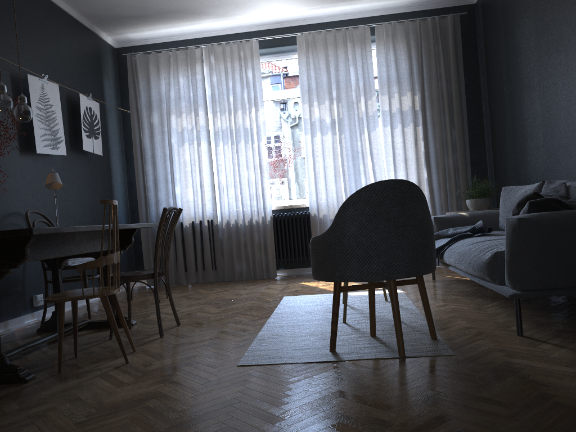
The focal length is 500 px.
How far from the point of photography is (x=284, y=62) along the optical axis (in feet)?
20.1

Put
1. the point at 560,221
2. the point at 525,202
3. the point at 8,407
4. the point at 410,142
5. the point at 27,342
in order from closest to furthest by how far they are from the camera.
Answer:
the point at 8,407, the point at 560,221, the point at 525,202, the point at 27,342, the point at 410,142

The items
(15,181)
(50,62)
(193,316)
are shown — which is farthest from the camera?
(50,62)

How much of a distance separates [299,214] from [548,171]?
8.74ft

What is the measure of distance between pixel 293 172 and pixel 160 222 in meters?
3.20

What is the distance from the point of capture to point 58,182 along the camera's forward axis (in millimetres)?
3600

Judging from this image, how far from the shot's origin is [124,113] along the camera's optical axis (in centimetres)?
614

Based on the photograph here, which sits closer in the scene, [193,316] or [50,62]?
[193,316]

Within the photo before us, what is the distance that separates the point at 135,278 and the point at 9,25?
2.59 m

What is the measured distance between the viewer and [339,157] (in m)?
5.70

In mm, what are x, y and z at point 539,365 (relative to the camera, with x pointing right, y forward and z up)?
(1011, 2007, -569)

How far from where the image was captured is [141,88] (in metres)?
5.92

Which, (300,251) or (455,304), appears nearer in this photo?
(455,304)

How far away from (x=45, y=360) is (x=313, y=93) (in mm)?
4060

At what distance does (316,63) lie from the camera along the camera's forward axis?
223 inches

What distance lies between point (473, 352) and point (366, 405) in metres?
0.77

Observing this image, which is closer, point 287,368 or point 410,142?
point 287,368

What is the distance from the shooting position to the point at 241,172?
5780 millimetres

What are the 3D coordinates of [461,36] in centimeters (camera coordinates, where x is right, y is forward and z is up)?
(198, 570, 215)

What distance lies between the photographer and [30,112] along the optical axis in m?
3.17

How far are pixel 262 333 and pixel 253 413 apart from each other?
1217 millimetres

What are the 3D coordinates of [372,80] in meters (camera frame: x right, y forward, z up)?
(0.95, 5.65, 1.63)

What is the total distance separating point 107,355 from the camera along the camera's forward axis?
277 centimetres
